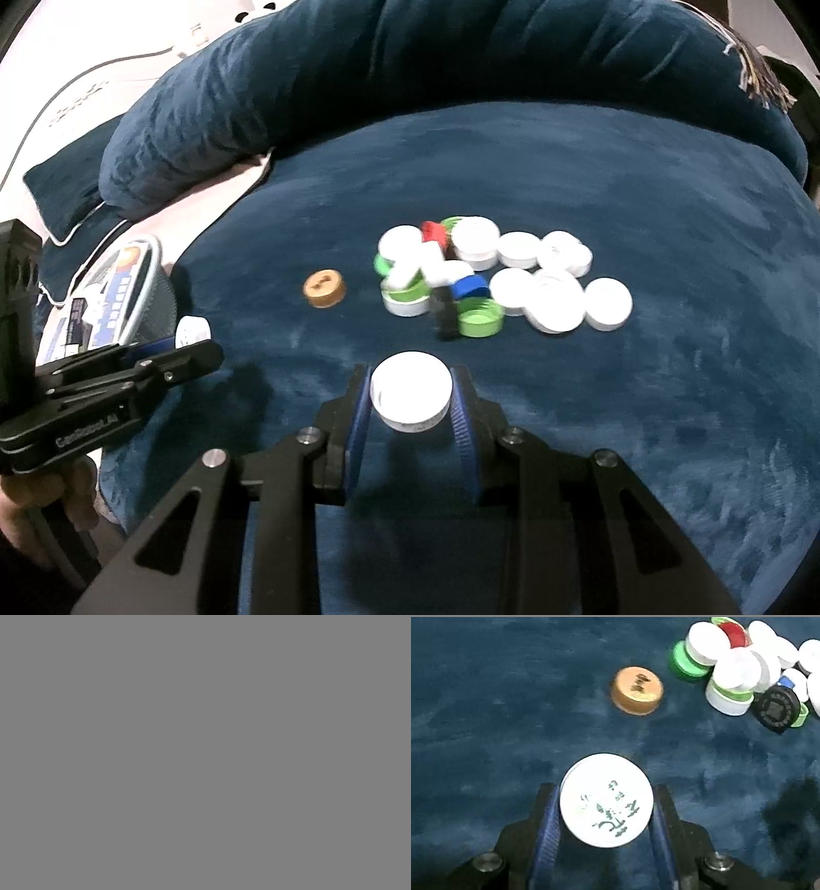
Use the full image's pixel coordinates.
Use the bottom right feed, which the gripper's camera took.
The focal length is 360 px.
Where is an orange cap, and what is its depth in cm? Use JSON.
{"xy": [636, 691], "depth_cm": 21.0}
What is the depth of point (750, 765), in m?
0.210
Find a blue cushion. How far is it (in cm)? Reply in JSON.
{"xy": [505, 620], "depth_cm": 24.5}
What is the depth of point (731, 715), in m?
0.229
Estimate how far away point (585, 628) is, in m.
0.254
